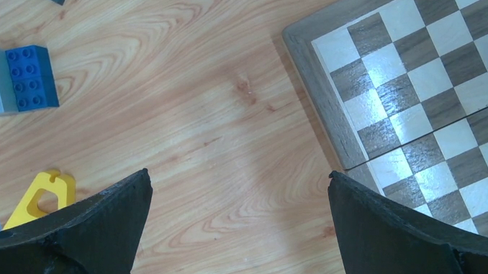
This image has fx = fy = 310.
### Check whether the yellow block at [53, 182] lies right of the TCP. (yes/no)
No

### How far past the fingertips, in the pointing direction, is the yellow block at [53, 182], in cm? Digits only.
9.2

